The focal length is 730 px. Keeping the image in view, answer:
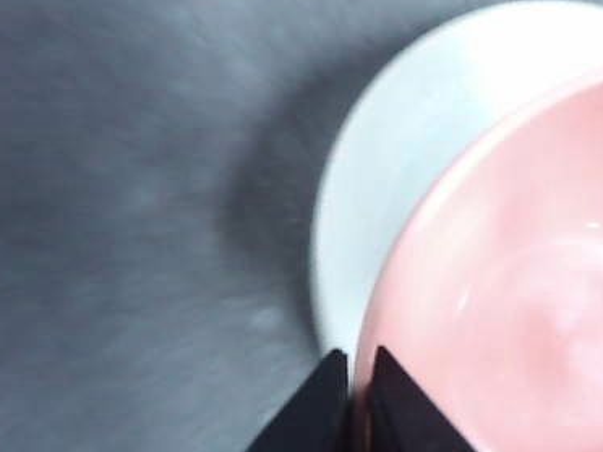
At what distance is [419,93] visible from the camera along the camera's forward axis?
0.839 feet

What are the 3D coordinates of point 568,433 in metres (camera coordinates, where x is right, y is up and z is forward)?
(0.062, -0.048, 0.169)

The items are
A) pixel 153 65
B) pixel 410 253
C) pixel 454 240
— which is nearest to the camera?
pixel 410 253

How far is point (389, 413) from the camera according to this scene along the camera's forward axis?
0.10m

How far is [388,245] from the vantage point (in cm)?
25.3

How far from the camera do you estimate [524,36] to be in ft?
0.89

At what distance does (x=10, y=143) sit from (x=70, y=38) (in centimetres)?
4.2

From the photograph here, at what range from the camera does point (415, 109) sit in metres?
0.26

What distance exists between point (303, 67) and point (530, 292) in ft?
0.45

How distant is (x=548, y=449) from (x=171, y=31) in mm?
185

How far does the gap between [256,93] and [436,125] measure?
0.218 ft

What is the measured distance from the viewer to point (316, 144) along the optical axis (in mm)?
265

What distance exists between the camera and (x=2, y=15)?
253mm

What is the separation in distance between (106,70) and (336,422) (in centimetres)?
19.0

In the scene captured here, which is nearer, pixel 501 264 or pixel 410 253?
pixel 410 253

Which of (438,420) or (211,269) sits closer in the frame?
(438,420)

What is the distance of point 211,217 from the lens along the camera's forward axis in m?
0.25

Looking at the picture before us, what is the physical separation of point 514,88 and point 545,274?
0.13 meters

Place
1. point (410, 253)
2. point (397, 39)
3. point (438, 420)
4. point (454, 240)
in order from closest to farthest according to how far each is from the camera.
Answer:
point (438, 420) < point (410, 253) < point (454, 240) < point (397, 39)

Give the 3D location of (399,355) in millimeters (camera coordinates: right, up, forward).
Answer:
(19, -25, 140)

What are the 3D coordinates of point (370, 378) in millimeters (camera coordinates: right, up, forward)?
(10, -23, 112)

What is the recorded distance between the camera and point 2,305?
233 millimetres
